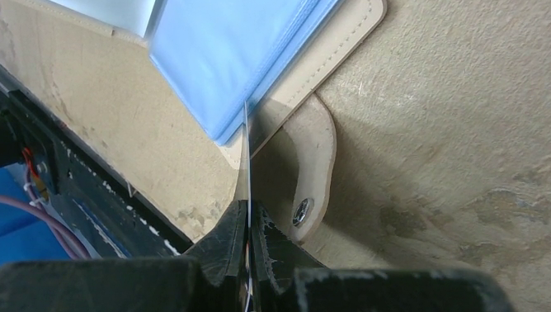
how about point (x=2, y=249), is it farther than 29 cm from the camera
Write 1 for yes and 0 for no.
1
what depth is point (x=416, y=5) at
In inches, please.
I'd estimate 3.9 in.
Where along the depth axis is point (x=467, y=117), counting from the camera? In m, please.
Looks like 0.103 m.
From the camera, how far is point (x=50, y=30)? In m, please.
Depth: 0.275 m.
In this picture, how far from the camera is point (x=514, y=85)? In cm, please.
Estimated at 9.3 cm.
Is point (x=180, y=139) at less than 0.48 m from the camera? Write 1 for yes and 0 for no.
1
